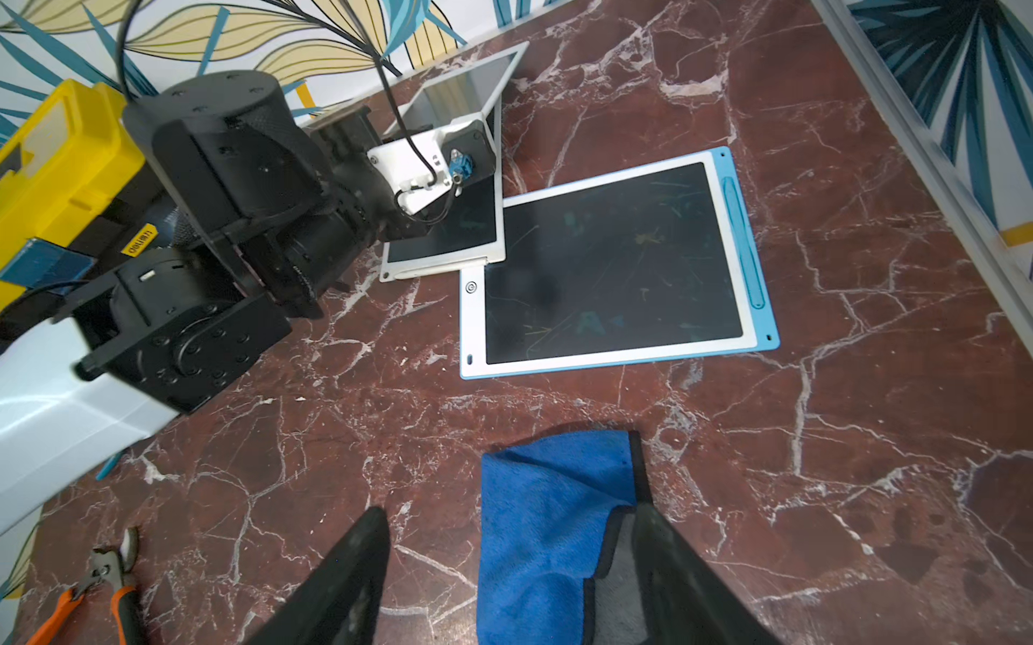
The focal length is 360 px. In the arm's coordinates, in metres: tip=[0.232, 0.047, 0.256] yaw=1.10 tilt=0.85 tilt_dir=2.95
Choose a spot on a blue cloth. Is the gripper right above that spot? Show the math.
Blue cloth: pixel (554, 485)
Spot straight below the gripper: (593, 479)
Gap right in the image ≈ -0.030 m
Gap up in the image ≈ -0.004 m
Image right, in the arm's axes = (cos(yaw), sin(yaw)) = (cos(1.10), sin(1.10)) = (0.454, 0.891)
Image up, in the arm's axes = (-sin(yaw), cos(yaw)) = (-0.891, 0.454)
Move = gap right × image right + gap up × image up = -0.030 × (0.454, 0.891) + (-0.004) × (-0.891, 0.454) = (-0.010, -0.029) m
Target = tip + move = (0.232, 0.047) + (-0.010, -0.029) = (0.222, 0.018) m
Length of the move = √((-0.010)² + (-0.029)²) = 0.031 m
Lined up (within 0.02 m)? 0.031 ≥ 0.02, so no
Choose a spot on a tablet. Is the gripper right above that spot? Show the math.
Tablet: pixel (629, 278)
Spot straight below the gripper: (593, 479)
Gap right in the image ≈ 0.045 m
Gap up in the image ≈ 0.169 m
Image right, in the arm's axes = (cos(yaw), sin(yaw)) = (cos(1.10), sin(1.10)) = (0.454, 0.891)
Image up, in the arm's axes = (-sin(yaw), cos(yaw)) = (-0.891, 0.454)
Move = gap right × image right + gap up × image up = 0.045 × (0.454, 0.891) + 0.169 × (-0.891, 0.454) = (-0.130, 0.117) m
Target = tip + move = (0.232, 0.047) + (-0.130, 0.117) = (0.102, 0.164) m
Length of the move = √((-0.130)² + 0.117²) = 0.175 m
Lined up (within 0.02 m)? 0.175 ≥ 0.02, so no
